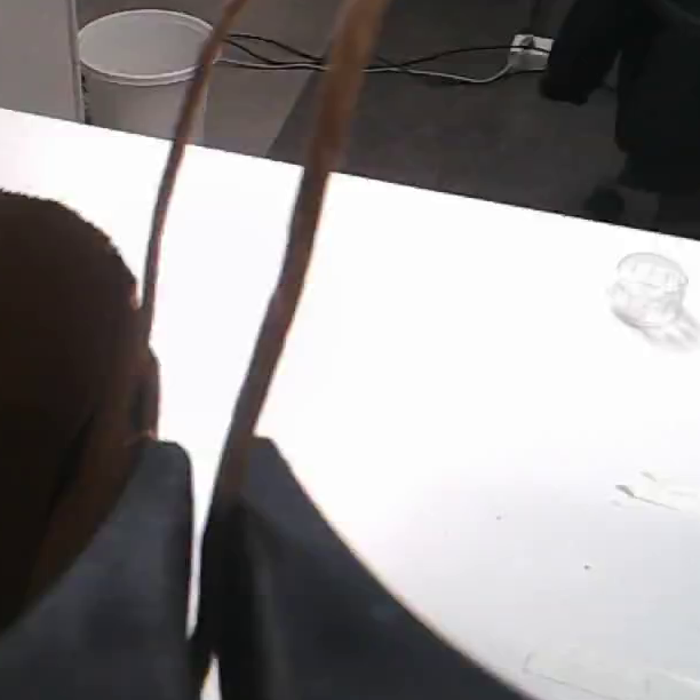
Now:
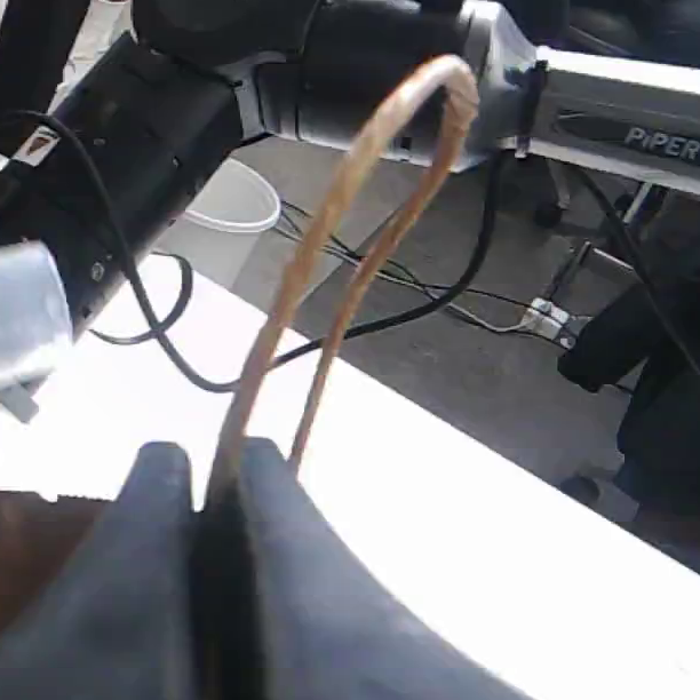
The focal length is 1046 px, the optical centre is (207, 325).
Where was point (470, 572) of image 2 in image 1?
[402, 302]
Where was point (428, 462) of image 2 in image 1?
[343, 215]
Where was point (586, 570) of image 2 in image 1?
[525, 261]
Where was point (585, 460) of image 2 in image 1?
[599, 176]
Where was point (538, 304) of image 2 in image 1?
[519, 41]
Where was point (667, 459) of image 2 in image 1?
[663, 140]
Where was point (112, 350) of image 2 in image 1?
out of view
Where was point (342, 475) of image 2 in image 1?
[255, 255]
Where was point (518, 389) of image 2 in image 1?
[520, 132]
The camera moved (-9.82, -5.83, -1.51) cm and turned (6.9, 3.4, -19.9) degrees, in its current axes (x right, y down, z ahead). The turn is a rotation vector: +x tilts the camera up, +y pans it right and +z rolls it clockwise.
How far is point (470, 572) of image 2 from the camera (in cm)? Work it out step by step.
In image 1: (402, 302)
Lens distortion: small
Without the rotation = (402, 302) rotated by (-6.9, -3.4, 19.9) degrees = (315, 483)
Shift in x = 315 - 470 = -155 px
Pixels from centre = 315 - 207 = 108 px
Depth = (focal length * move right - pixels from centre * move ahead) / shift = (1046 * (-9.82) - 108 * (-1.51)) / (-155) = (-10271.72 - (-163.08)) / (-155) = -10108.64 / (-155) = 65.2 cm
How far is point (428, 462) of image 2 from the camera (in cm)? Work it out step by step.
In image 1: (343, 215)
Lens distortion: small
Without the rotation = (343, 215) rotated by (-6.9, -3.4, 19.9) degrees = (289, 381)
Shift in x = 289 - 428 = -139 px
Pixels from centre = 289 - 207 = 82 px
Depth = (focal length * move right - pixels from centre * move ahead) / shift = (1046 * (-9.82) - 82 * (-1.51)) / (-139) = (-10271.72 - (-123.82)) / (-139) = -10147.9 / (-139) = 73.0 cm
